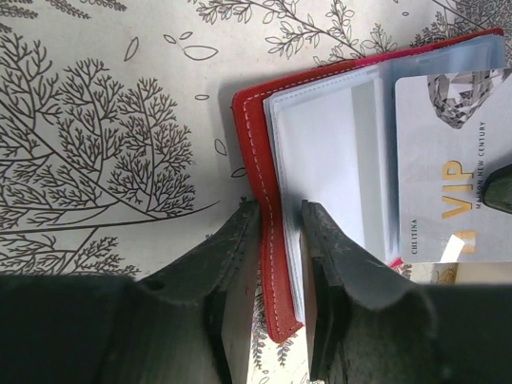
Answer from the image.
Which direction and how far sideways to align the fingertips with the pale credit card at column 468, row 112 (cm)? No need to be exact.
7 to the right
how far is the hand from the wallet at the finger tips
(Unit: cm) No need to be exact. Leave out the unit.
4
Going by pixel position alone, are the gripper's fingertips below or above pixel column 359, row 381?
above
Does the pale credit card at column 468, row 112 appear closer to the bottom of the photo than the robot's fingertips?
no
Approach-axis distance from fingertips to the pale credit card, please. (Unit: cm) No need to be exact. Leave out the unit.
3
